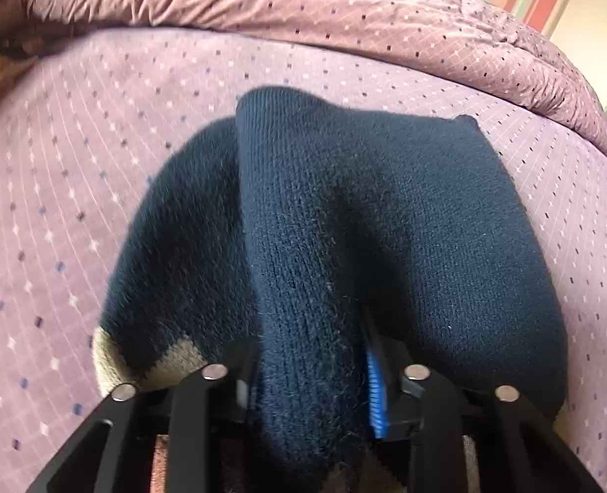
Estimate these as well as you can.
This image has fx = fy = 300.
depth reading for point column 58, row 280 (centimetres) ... 17.7
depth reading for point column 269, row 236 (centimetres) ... 12.1
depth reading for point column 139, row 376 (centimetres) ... 11.5
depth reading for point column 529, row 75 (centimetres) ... 44.9
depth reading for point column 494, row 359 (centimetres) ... 12.7
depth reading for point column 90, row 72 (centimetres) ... 32.5
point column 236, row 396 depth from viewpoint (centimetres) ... 7.8
